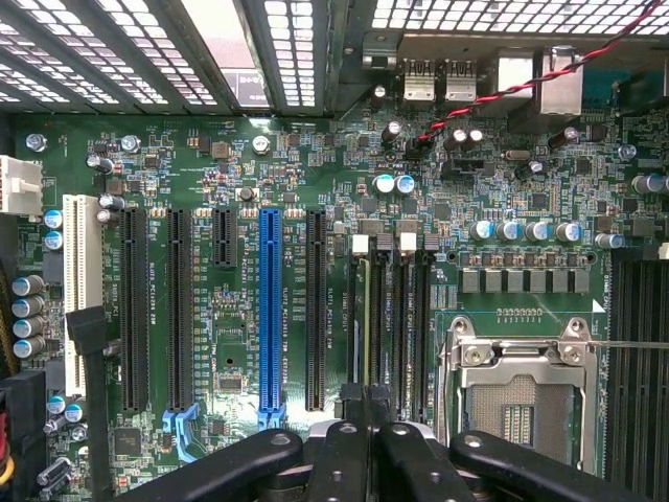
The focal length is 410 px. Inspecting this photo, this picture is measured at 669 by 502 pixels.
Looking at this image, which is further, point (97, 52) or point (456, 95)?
point (456, 95)

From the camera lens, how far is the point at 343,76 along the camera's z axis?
17.5 cm

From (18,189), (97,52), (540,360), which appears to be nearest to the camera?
(97,52)

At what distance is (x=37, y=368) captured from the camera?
0.186 meters

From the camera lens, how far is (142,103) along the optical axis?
17.0 centimetres

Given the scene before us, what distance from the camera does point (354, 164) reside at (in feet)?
0.617

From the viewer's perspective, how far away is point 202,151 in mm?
185

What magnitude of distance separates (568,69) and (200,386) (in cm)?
19.2

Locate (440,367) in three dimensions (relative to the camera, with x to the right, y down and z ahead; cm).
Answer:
(5.0, 5.2, 19.1)

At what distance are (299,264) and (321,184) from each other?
0.038 m

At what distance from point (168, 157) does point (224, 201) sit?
0.032m

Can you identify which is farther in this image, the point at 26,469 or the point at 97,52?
the point at 26,469

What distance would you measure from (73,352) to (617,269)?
0.247 metres

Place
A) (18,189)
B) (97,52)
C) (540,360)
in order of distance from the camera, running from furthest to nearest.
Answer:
(540,360) > (18,189) > (97,52)

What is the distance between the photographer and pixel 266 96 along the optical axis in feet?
0.534

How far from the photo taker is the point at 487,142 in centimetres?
19.0

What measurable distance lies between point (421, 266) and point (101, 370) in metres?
0.146

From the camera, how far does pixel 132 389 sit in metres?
0.183

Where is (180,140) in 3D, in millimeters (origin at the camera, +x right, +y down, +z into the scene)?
(-69, -52, 185)

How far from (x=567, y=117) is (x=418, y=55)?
0.065 metres

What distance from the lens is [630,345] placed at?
169 mm

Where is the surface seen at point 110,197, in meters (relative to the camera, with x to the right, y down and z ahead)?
(-0.095, -0.025, 0.174)

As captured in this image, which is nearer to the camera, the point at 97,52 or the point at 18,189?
the point at 97,52
